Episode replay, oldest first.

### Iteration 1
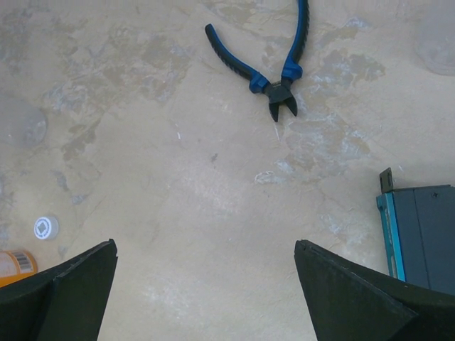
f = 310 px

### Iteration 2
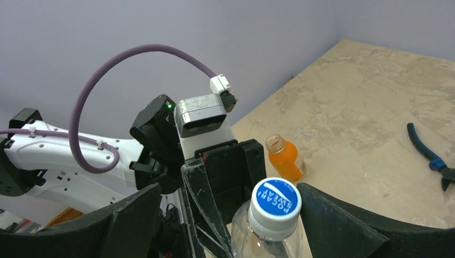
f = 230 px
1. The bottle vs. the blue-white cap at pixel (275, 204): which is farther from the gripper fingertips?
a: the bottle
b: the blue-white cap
a
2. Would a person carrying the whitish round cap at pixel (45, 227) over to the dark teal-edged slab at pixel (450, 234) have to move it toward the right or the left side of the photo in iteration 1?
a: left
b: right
b
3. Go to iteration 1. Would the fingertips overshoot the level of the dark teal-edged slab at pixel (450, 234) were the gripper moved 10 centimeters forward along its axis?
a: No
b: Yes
b
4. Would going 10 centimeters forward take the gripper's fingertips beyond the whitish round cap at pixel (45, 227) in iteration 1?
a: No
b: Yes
a
